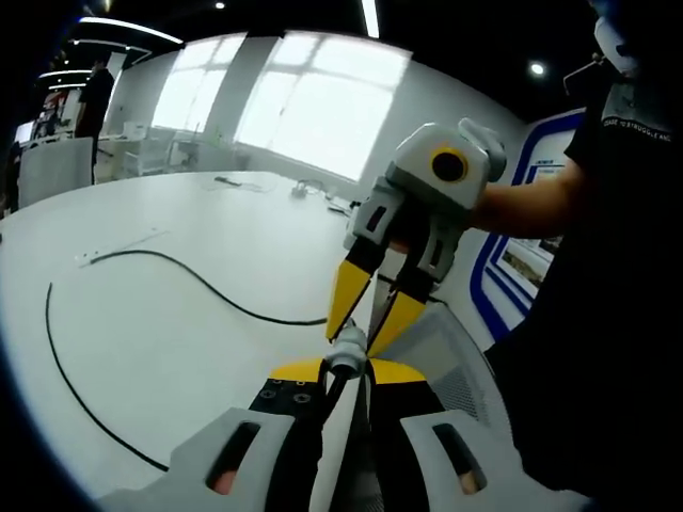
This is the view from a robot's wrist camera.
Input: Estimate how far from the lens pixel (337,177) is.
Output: Depth: 2.4 meters.
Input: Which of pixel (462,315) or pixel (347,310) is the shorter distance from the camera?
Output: Pixel (347,310) is the nearer one.
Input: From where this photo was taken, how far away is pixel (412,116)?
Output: 2.0 meters, roughly.
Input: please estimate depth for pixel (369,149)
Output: Roughly 2.2 meters.
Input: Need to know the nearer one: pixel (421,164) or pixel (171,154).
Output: That would be pixel (421,164).
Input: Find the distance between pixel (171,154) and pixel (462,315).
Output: Best guess: 4.2 meters.
